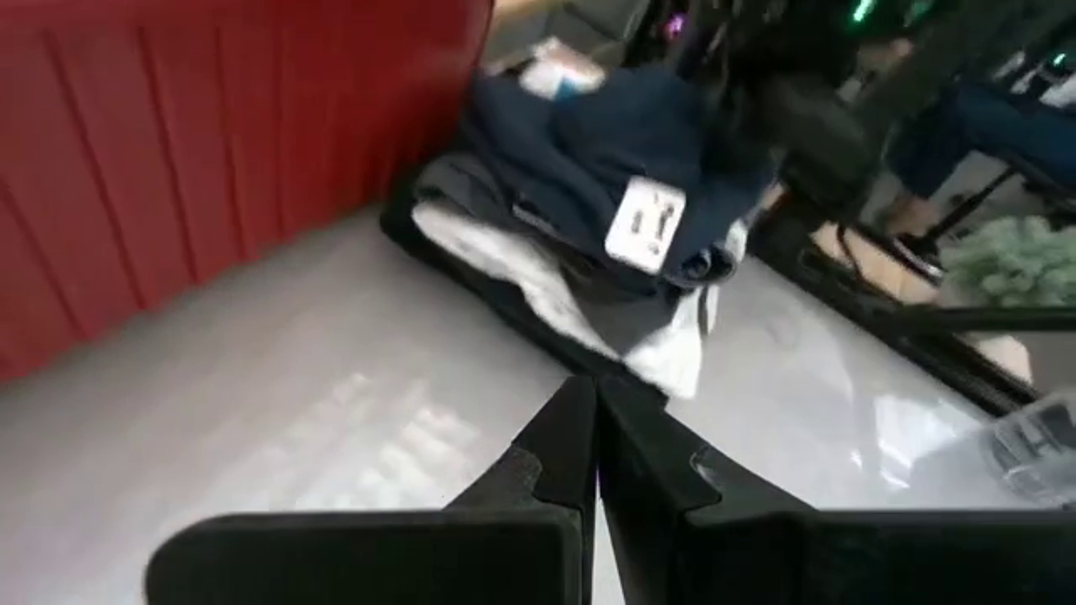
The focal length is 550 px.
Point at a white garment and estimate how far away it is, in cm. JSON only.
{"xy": [501, 254], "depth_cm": 37.4}
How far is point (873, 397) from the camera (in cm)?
55.1
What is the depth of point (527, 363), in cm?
43.1
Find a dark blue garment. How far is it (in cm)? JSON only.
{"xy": [565, 148], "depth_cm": 38.2}
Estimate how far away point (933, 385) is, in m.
0.598
